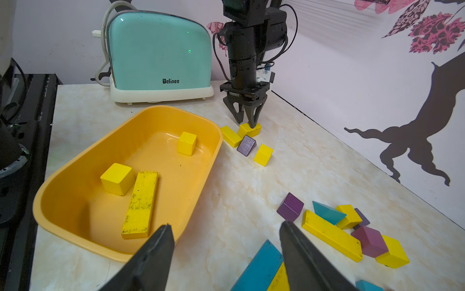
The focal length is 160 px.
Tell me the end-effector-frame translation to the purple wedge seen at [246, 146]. 4.3 cm to the right, then 9.3 cm down, then 27.1 cm forward
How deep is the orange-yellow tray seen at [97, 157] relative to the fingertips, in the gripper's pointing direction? 13.3 cm
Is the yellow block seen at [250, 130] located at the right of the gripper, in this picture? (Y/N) Y
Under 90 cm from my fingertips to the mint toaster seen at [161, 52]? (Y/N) Y
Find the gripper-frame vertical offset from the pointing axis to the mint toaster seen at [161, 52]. 8.8 cm up
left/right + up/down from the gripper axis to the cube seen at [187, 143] 7.9 cm to the left, then 6.0 cm down
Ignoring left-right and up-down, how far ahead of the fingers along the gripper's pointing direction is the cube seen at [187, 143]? 21.8 cm
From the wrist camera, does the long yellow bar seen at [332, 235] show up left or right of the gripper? right
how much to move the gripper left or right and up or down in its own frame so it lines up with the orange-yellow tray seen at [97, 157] 18.6 cm to the left, then 3.8 cm down
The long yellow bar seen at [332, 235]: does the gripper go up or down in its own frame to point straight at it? down
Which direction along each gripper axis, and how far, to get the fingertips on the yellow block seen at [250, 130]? 5.5 cm to the right, then 7.3 cm down, then 31.1 cm forward
